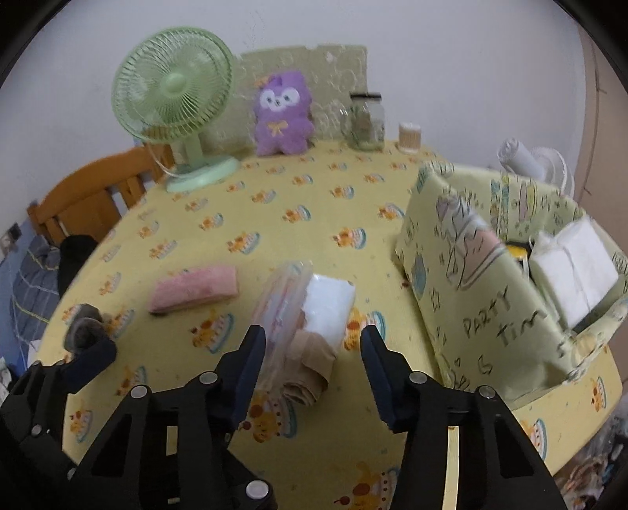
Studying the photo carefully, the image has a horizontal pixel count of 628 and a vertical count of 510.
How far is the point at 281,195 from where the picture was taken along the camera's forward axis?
13.48 inches

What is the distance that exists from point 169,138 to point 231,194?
0.525ft

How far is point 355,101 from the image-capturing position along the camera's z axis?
42.7cm

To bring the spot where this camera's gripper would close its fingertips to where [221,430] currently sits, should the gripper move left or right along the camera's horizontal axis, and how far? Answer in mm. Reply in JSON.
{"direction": "left", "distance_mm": 33}

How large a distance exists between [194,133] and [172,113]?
6.6cm

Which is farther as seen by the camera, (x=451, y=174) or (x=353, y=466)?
(x=451, y=174)

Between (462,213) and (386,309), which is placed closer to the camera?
(462,213)

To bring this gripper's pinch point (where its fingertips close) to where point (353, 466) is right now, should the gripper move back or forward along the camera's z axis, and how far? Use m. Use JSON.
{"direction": "back", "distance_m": 0.028}

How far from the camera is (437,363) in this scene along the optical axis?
0.469 ft

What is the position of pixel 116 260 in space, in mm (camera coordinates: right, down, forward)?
(-278, -14, 262)

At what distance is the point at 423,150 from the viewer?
20.36 inches

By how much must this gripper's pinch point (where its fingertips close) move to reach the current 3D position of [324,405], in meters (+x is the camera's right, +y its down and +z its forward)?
(0.007, 0.046, 0.003)

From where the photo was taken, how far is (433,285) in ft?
0.457

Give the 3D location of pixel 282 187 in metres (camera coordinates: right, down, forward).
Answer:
(-0.047, -0.129, 0.363)

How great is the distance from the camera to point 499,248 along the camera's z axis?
0.259 feet

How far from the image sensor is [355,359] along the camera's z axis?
154mm

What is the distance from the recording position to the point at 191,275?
215mm

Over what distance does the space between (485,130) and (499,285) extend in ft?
2.614

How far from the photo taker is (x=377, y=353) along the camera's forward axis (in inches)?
3.59

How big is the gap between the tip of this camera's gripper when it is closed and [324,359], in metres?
0.017

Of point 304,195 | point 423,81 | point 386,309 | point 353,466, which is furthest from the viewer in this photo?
point 423,81

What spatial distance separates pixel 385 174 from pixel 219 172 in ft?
1.034

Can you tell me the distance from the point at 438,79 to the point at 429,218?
638 millimetres

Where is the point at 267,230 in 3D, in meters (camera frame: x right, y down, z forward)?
(-0.051, -0.046, 0.275)

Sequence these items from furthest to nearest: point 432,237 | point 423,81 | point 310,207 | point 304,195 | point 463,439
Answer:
1. point 423,81
2. point 304,195
3. point 310,207
4. point 432,237
5. point 463,439

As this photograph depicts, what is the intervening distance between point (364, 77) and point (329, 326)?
2.041ft

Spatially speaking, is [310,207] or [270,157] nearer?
[310,207]
